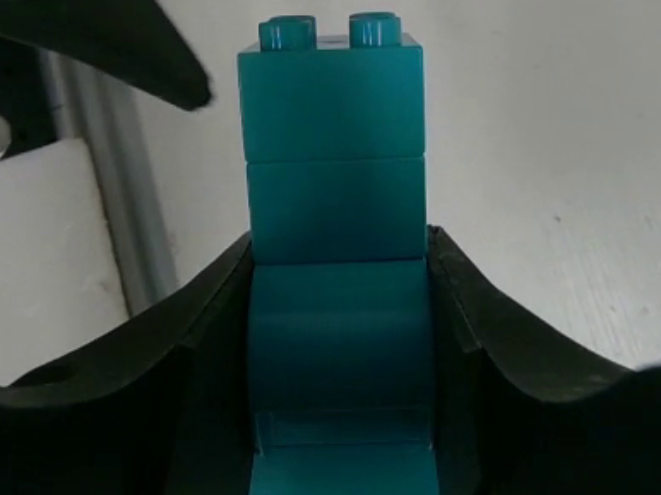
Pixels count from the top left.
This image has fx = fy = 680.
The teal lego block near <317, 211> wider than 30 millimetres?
No.

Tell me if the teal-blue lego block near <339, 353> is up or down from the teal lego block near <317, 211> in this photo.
down

